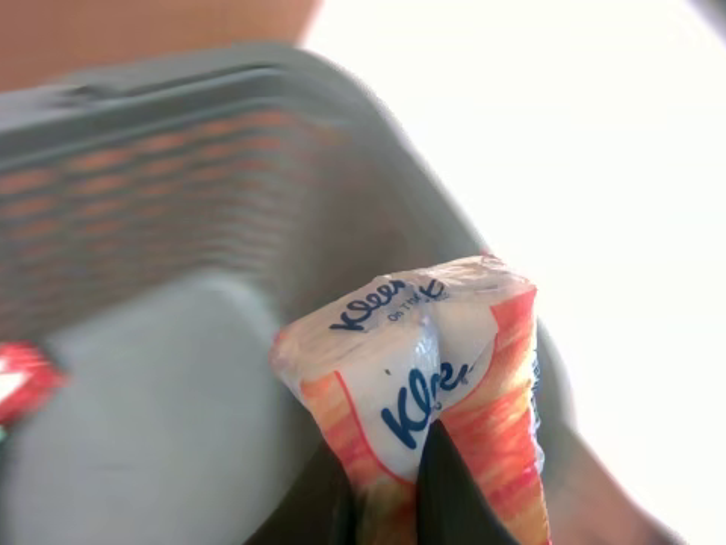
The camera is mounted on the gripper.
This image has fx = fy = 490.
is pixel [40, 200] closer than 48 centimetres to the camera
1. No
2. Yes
2

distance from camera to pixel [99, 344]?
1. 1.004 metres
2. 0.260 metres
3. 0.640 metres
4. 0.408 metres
4

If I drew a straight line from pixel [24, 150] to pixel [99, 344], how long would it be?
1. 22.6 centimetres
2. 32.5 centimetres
1

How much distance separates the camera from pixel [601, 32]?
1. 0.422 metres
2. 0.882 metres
1

